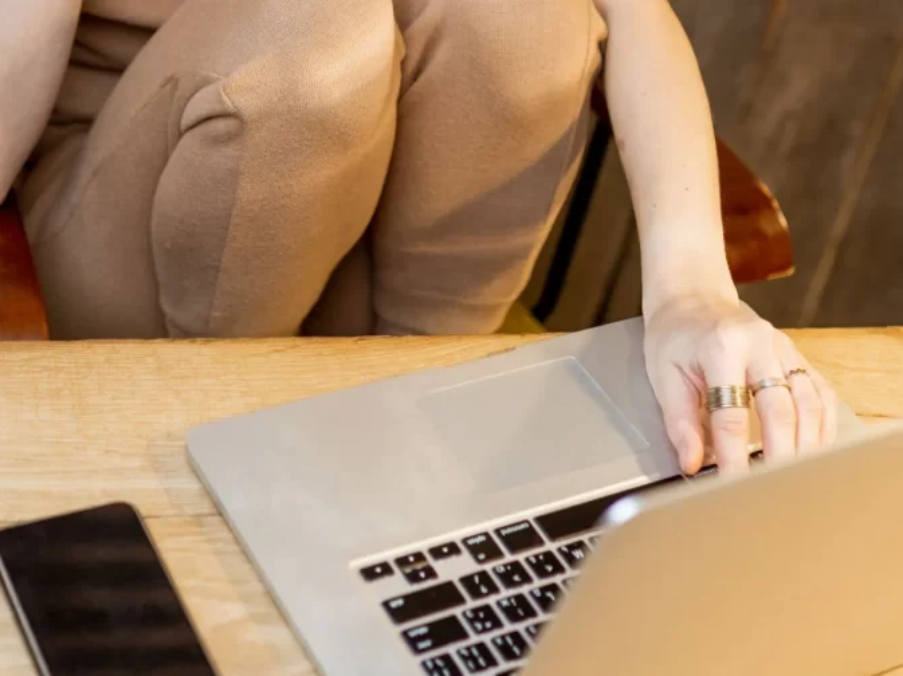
<question>The wooden chair @ (18, 297) vs the spot at pixel (511, 562): how much deeper into the scene is the first?</question>
<answer>153 mm</answer>
<question>The spot at pixel (224, 215) vs the black smartphone @ (117, 644): how much deeper into the scene is the first?</question>
<answer>242 mm</answer>
<question>I'm trying to figure out if the spot at pixel (329, 145) or the laptop keyboard @ (487, 601) is closer to the camera. Which?</question>
<answer>the laptop keyboard @ (487, 601)</answer>
<question>Tell me the distance between the camera and the spot at pixel (3, 252).</question>
<answer>1150 mm</answer>
<question>What distance separates the laptop keyboard @ (487, 601) from the black smartphone @ (117, 644)?</question>
<answer>179 mm</answer>
<question>Between the spot at pixel (511, 562) and the wooden chair @ (18, 297), how far is it?</question>
<answer>337 mm</answer>
<question>how far the spot at pixel (329, 145) from the spot at pixel (224, 215)</question>
<answer>76 mm</answer>
